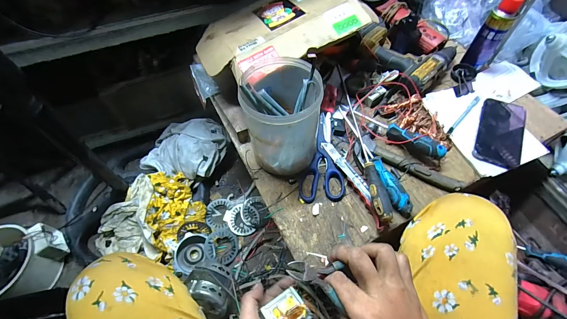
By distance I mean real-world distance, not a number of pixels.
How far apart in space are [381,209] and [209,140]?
595 mm

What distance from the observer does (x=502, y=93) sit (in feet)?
2.082

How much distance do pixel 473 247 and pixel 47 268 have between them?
38.09 inches

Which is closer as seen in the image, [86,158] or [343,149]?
[343,149]

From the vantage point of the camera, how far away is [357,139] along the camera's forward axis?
21.84 inches

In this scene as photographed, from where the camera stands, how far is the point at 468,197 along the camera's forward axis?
41.2 centimetres

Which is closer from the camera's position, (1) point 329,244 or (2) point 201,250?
(1) point 329,244

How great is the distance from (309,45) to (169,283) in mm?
463

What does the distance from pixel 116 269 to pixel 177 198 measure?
1.363 ft

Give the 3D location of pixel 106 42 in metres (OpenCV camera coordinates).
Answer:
(-0.456, -0.301, 0.706)

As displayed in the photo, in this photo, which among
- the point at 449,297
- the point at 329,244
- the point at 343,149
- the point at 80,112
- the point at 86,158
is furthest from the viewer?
the point at 80,112

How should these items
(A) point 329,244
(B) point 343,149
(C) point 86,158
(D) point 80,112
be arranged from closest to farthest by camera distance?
(A) point 329,244, (B) point 343,149, (C) point 86,158, (D) point 80,112

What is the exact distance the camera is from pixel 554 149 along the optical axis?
0.686 meters

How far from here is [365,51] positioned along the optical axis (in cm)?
65.0

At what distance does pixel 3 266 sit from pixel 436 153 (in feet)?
3.465

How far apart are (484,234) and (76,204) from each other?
1.046m

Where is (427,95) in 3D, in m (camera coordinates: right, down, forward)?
(0.327, -0.145, 0.621)

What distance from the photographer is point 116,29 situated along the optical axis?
70.0 centimetres

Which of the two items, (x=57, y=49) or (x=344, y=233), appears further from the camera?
(x=57, y=49)

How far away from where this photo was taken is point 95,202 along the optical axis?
861 millimetres

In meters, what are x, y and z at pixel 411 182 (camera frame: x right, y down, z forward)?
(0.247, 0.045, 0.530)

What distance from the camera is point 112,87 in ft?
2.596

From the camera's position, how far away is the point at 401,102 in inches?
24.22
